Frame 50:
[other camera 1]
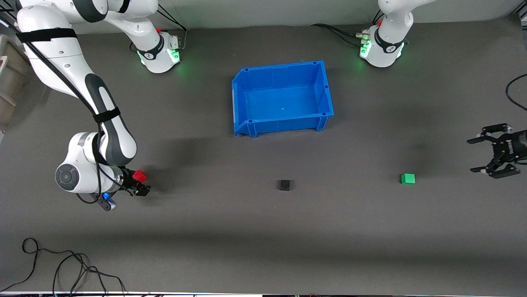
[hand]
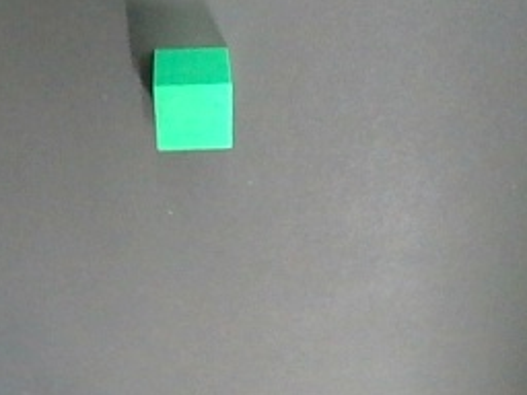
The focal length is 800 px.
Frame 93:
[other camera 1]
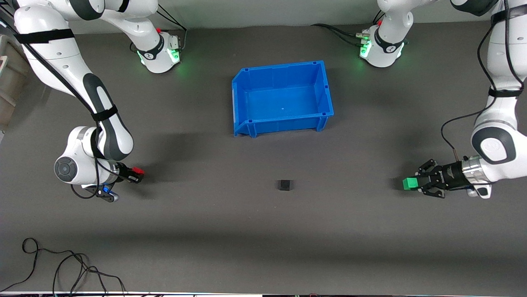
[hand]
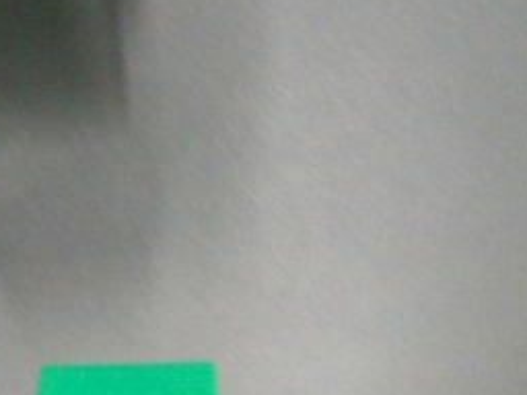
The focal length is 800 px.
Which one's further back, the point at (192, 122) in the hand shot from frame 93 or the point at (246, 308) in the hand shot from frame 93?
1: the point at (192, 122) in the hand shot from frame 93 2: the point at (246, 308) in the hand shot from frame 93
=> 2: the point at (246, 308) in the hand shot from frame 93
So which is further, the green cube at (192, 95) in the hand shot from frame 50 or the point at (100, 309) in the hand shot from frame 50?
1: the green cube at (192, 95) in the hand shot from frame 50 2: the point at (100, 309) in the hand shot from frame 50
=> 2: the point at (100, 309) in the hand shot from frame 50
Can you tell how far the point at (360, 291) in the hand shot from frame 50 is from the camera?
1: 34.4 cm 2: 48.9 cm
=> 2: 48.9 cm
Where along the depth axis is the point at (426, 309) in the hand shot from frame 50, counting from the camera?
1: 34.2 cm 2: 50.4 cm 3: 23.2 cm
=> 2: 50.4 cm
